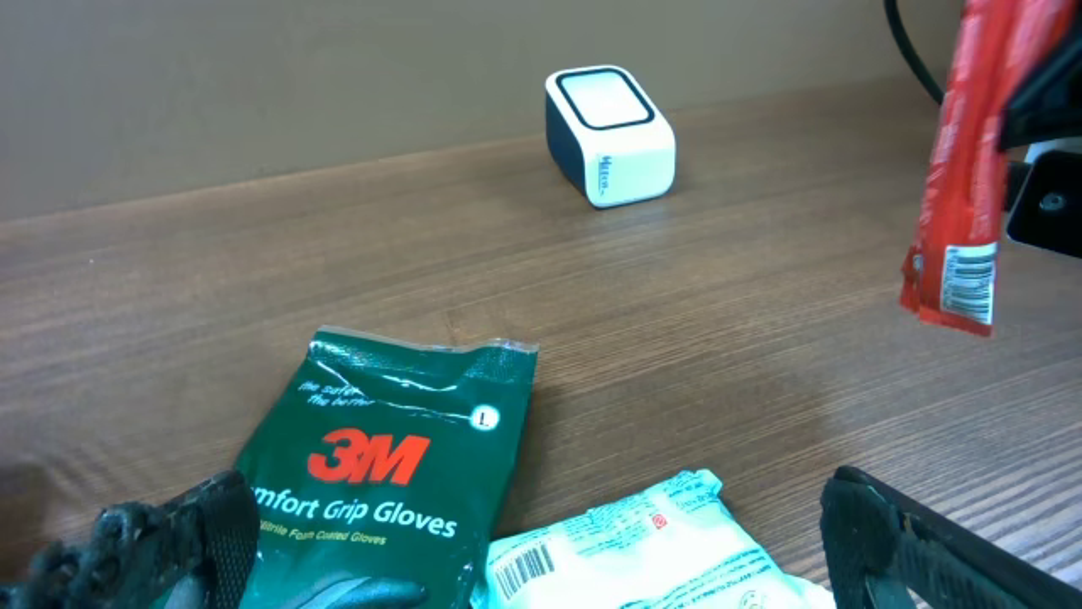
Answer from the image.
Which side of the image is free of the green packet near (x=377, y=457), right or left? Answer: right
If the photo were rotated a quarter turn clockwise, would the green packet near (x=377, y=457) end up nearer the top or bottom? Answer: top
